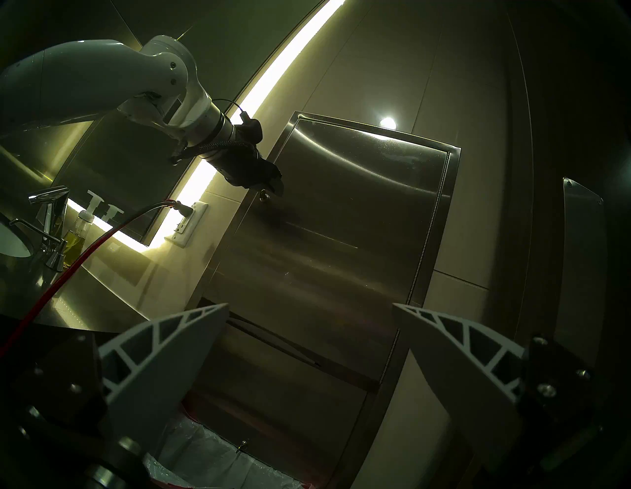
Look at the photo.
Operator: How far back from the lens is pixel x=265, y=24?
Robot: Approximately 766 mm.
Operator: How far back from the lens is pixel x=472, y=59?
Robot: Approximately 629 mm.
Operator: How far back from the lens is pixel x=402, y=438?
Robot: Approximately 358 mm.
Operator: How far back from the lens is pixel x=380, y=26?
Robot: Approximately 742 mm.
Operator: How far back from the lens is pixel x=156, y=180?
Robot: Approximately 570 mm.
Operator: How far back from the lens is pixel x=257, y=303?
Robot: Approximately 475 mm.
